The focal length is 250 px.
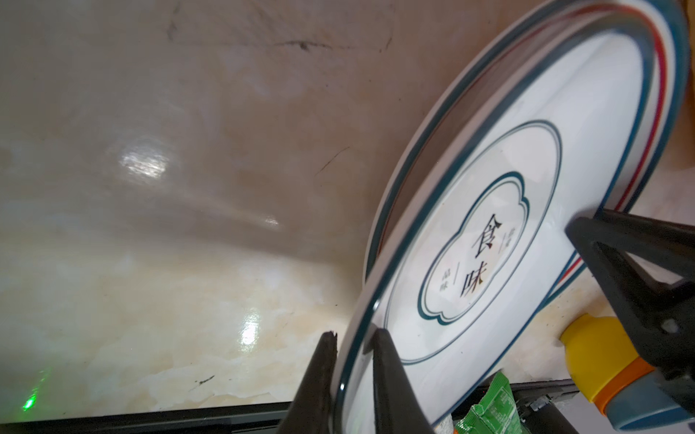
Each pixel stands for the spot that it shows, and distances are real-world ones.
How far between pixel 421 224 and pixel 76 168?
10.4 cm

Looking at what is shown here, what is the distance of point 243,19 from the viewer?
0.228 feet

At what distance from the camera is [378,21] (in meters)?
0.081

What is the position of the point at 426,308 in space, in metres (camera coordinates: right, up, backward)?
(0.041, -0.044, -0.128)

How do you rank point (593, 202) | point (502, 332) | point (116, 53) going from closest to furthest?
point (116, 53) < point (593, 202) < point (502, 332)

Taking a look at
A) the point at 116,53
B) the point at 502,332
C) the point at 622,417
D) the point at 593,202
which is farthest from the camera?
the point at 622,417

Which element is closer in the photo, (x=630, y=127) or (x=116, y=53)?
(x=116, y=53)

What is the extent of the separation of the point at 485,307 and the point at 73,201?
0.691 ft

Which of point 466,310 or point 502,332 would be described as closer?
point 466,310

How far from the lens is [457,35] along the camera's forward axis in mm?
91

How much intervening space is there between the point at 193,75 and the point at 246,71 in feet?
0.049

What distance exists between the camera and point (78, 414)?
0.118 m

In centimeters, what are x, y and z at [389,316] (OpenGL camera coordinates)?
(1.8, -4.0, -10.7)

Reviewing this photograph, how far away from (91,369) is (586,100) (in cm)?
23.3

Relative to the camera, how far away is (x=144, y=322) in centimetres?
10.7

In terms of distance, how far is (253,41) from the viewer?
0.238ft

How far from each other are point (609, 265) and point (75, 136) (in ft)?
0.833

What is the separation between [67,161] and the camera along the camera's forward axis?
7.2 centimetres

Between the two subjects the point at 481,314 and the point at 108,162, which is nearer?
the point at 108,162

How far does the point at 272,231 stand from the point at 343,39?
7.3 cm

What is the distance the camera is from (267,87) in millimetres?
80

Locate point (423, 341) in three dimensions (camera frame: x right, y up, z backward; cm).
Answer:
(4.4, -6.6, -14.2)

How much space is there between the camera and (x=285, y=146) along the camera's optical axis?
3.58 inches
